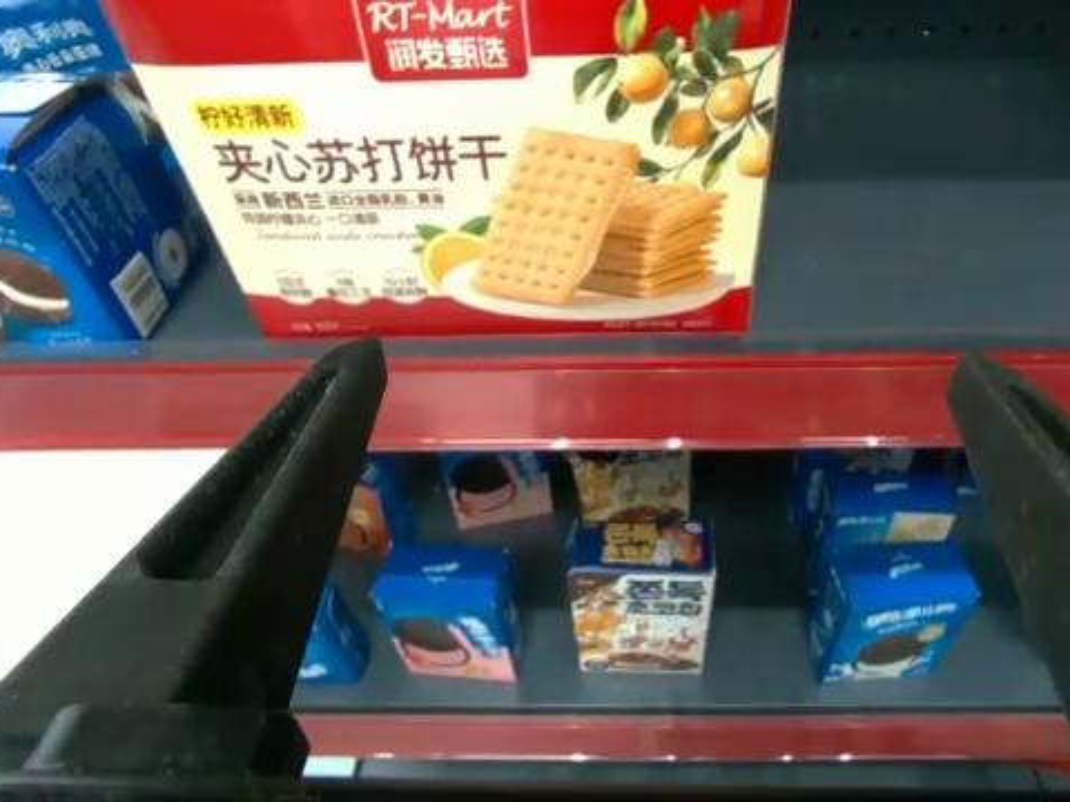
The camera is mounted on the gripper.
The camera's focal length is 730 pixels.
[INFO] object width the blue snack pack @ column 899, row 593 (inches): 4.8
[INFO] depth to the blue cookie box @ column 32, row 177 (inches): 10.1
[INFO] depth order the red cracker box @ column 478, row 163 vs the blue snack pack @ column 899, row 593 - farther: blue snack pack
